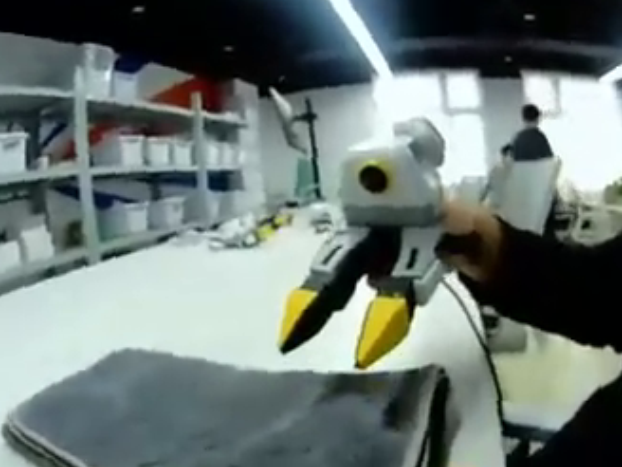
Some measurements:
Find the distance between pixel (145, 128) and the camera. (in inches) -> 146.9 inches.
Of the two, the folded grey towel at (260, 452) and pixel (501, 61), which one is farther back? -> Pixel (501, 61).
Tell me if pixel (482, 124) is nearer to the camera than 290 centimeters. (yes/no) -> No.
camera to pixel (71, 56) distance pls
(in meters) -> 2.459 meters.
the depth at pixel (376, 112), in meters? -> 5.837 meters.
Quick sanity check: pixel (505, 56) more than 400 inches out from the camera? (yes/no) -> No.
